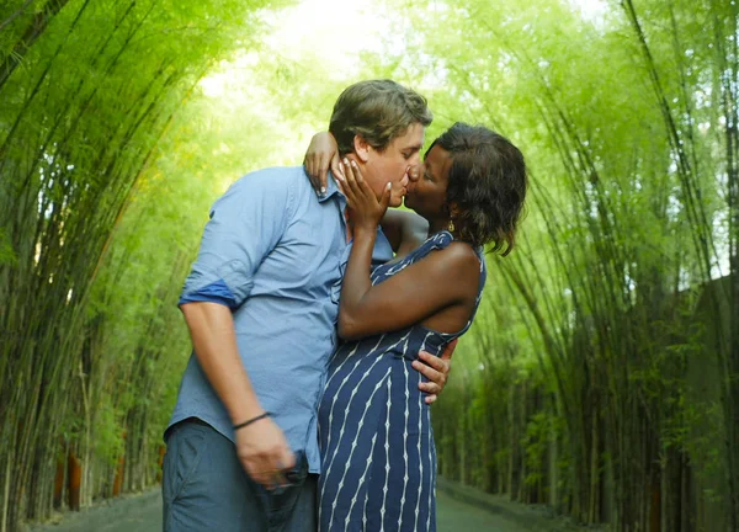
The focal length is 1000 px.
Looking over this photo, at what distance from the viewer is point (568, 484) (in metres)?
8.37

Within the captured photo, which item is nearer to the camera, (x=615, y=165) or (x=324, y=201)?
(x=324, y=201)

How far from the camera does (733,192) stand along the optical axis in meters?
4.50

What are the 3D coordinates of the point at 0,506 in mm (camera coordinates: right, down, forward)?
(-2074, 1354, 5629)

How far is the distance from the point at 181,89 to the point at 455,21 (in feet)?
7.03

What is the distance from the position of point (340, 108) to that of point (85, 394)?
704 centimetres

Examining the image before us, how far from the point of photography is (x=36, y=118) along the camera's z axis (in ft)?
15.7

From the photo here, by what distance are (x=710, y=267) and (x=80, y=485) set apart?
552 cm

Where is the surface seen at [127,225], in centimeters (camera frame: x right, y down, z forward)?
(-184, -30, 762)

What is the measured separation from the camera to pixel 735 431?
4641 millimetres

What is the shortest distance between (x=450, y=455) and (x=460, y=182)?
14.9 meters

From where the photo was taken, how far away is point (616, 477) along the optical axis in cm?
674

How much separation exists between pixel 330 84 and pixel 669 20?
3.94 metres

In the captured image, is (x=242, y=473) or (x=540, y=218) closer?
(x=242, y=473)

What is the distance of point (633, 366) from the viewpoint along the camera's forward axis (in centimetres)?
645

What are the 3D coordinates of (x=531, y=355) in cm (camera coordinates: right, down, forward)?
(164, 90, 1014)

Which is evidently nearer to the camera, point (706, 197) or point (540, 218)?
point (706, 197)

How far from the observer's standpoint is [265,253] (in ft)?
5.44

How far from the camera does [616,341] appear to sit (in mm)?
6590

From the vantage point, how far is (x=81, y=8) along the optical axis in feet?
14.5

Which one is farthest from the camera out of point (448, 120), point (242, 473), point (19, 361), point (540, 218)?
point (540, 218)

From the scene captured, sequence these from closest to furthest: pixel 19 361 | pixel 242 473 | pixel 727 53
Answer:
pixel 242 473, pixel 727 53, pixel 19 361

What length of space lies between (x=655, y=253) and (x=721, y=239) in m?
0.47
